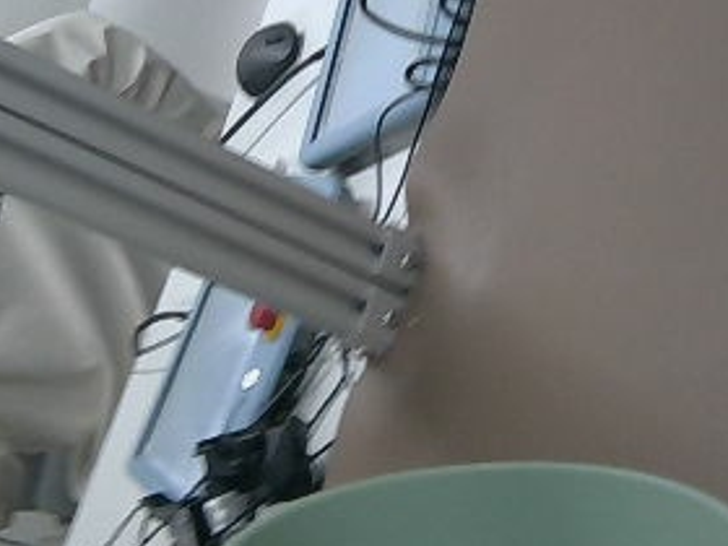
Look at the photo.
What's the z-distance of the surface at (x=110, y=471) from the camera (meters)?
1.287 m.
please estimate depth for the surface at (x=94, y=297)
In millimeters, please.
1681 mm.
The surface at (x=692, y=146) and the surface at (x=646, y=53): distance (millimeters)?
73 mm.
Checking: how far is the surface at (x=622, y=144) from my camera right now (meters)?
0.558 m.
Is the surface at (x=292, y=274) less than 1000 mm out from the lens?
Yes.
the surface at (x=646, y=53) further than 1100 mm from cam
No.
